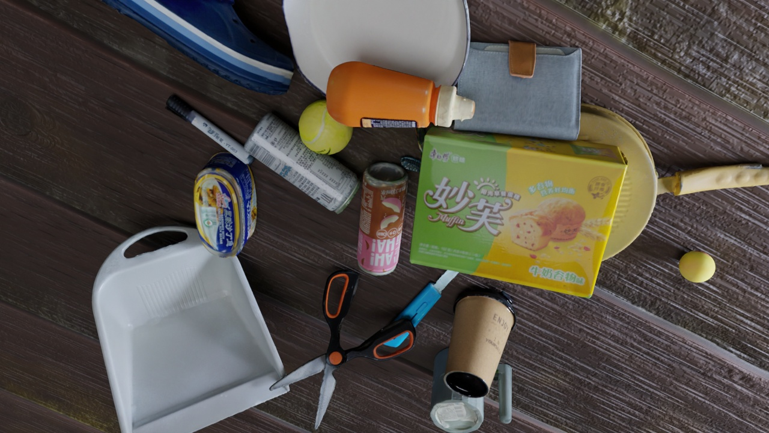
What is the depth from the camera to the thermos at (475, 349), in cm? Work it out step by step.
Edge pixels: (488, 287), (472, 397)
Actual size parallel to the image plane ≈ 15.4 cm
Apparent size = √((488 - 472)² + (397 - 287)²) = 111 px
Focal length ≈ 550 px
Distance = focal length × actual size / apparent size = 550 × 15.4 / 111 = 76.3 cm
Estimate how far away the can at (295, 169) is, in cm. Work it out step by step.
Edge pixels: (254, 129), (351, 199)
Actual size parallel to the image plane ≈ 15.2 cm
Apparent size = √((351 - 254)² + (199 - 129)²) = 120 px
Distance = focal length × actual size / apparent size = 550 × 15.2 / 120 = 69.7 cm
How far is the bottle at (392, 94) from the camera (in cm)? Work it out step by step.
Edge pixels: (326, 102), (474, 102)
Actual size parallel to the image plane ≈ 15.2 cm
Apparent size = 474 - 326 = 148 px
Distance = focal length × actual size / apparent size = 550 × 15.2 / 148 = 56.5 cm
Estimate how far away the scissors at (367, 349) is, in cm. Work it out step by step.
Edge pixels: (410, 318), (314, 428)
Actual size parallel to the image plane ≈ 21.1 cm
Apparent size = √((410 - 314)² + (428 - 318)²) = 146 px
Distance = focal length × actual size / apparent size = 550 × 21.1 / 146 = 79.5 cm
